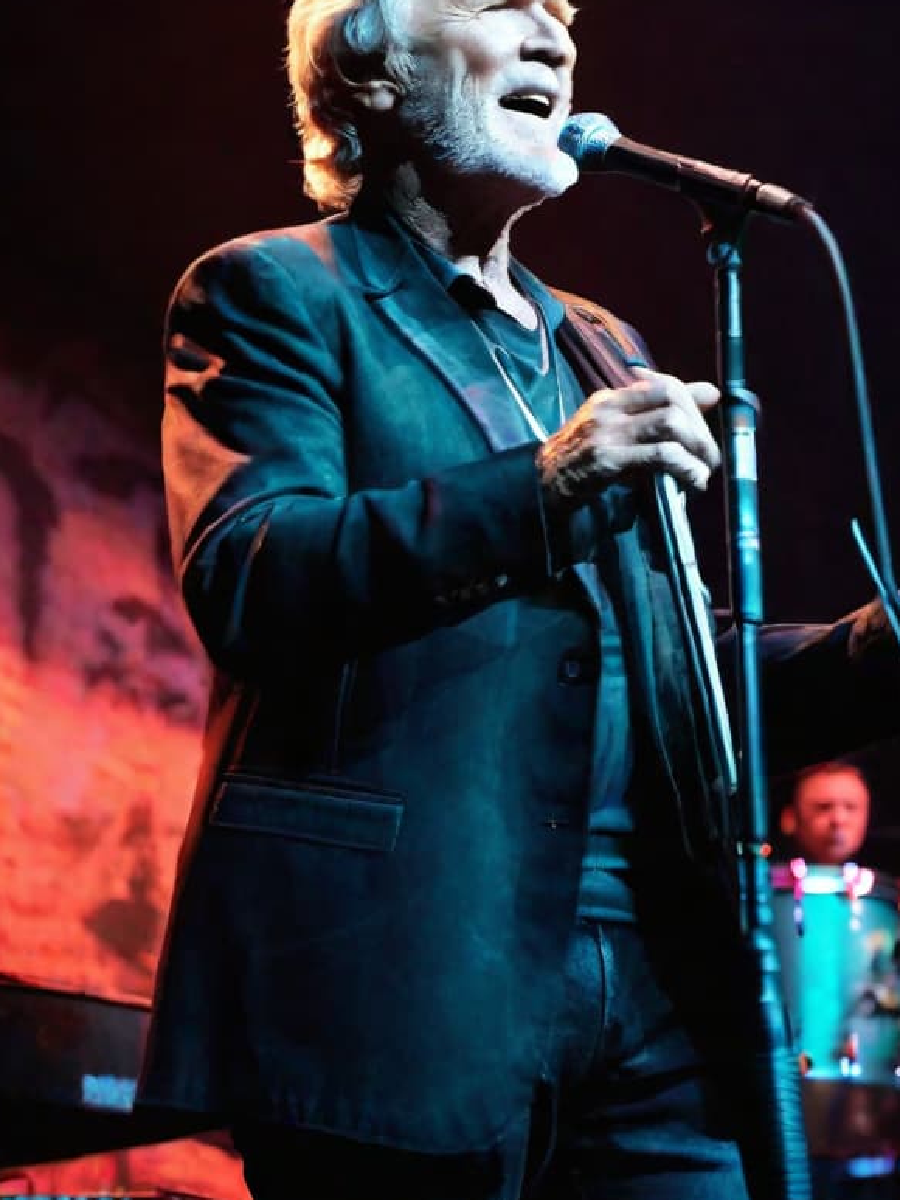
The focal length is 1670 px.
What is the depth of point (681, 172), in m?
2.038
